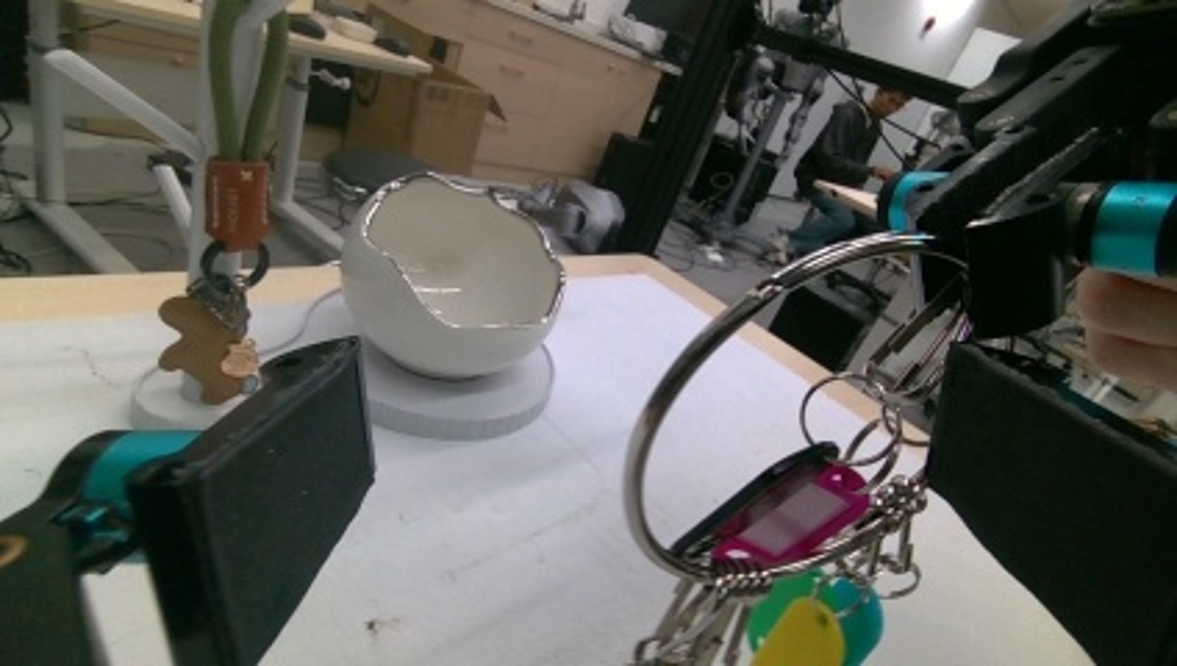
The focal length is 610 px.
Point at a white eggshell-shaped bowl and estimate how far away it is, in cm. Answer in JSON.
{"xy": [453, 278], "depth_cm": 42.6}
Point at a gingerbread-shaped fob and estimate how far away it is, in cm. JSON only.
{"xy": [206, 345], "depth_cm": 27.0}
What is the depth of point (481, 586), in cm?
27.2
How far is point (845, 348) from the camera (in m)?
2.052
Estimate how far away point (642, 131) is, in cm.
364.7
